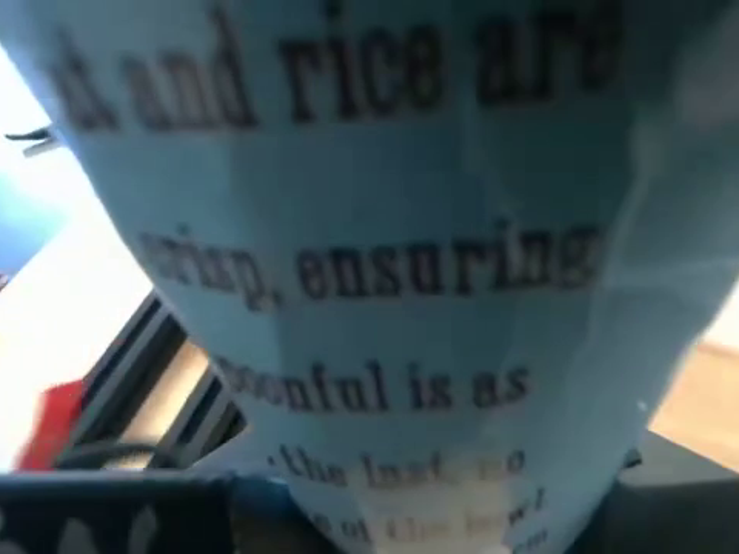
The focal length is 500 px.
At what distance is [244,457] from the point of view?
6.2 centimetres

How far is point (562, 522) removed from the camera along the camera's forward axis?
6.2 centimetres

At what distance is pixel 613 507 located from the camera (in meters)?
0.055

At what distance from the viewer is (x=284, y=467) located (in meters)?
0.057

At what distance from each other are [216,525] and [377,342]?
0.020 m

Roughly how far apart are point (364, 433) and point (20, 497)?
30 mm

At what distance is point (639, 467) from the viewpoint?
0.058 meters

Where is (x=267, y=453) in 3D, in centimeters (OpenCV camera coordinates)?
(-1.2, 2.1, 6.0)

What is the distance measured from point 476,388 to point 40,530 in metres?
0.038

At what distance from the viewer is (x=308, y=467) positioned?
5.9 centimetres

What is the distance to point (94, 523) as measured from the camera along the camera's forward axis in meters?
0.036

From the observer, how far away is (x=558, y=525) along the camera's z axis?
0.062 m

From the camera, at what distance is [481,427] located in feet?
0.171

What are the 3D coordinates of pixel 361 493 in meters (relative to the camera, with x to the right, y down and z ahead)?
(-0.001, 0.025, 0.058)

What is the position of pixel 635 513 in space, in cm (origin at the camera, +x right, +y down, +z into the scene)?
(2.8, 2.5, 5.1)
